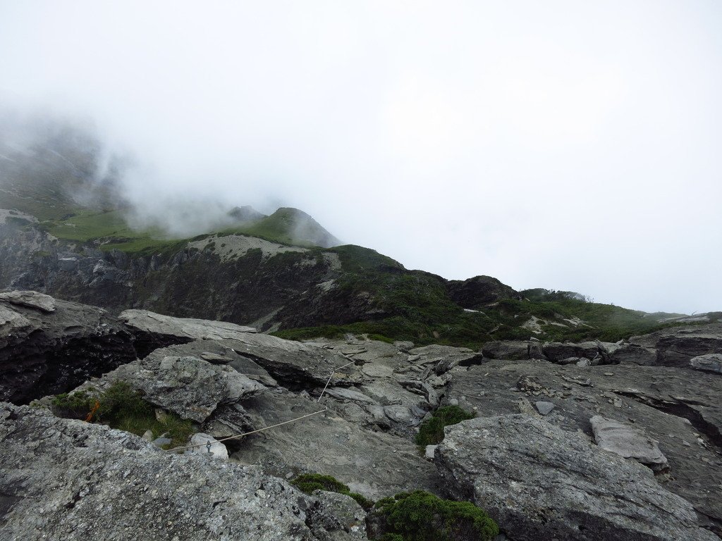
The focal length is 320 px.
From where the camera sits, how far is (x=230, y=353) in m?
14.8

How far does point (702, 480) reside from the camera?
8.60m

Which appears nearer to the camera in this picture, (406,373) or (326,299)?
(406,373)

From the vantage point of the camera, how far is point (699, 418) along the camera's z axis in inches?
451

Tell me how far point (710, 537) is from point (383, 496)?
6450mm

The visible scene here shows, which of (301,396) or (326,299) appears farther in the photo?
(326,299)

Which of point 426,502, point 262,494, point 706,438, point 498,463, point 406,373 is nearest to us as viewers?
point 262,494

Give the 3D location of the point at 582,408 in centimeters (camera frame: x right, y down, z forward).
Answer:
(846, 530, 1211)

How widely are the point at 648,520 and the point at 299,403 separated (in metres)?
10.6

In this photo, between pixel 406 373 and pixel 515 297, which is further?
pixel 515 297

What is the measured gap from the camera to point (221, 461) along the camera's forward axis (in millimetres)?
5547

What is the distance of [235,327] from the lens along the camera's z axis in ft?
70.8

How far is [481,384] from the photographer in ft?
49.2

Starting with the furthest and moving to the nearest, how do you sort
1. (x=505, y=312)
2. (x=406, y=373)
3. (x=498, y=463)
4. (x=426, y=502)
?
1. (x=505, y=312)
2. (x=406, y=373)
3. (x=498, y=463)
4. (x=426, y=502)

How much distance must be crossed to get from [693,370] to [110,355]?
88.5ft

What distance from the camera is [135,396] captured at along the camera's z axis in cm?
892

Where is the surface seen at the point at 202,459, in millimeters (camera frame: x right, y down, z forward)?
(-2730, 3265, 5457)

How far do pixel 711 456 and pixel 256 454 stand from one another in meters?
13.6

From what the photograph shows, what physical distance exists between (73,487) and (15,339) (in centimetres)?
981

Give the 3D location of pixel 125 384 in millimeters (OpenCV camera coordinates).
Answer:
(-6754, 3261, 9062)

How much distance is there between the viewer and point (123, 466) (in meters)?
5.20

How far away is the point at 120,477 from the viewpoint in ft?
16.5

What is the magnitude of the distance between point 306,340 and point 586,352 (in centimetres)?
2889
